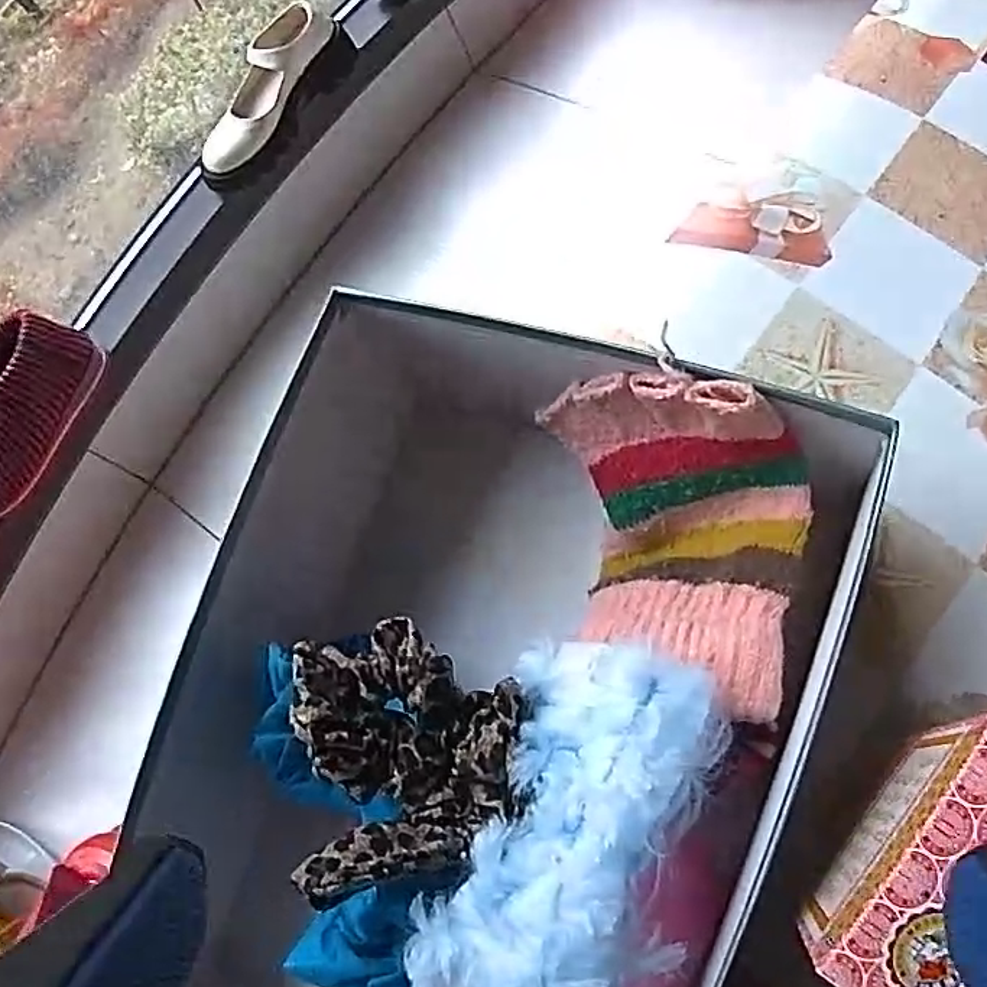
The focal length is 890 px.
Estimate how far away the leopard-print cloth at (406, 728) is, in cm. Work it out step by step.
True size ≈ 8.3 cm
Endpoints: (405, 617), (409, 871)
Apparent size = √((409 - 405)² + (871 - 617)²) = 254 px
Distance = focal length × true size / apparent size = 890 × 8.3 / 254 = 29.1 cm
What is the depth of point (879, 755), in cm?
32.8
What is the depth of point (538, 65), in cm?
108.9
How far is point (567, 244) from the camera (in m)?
1.018
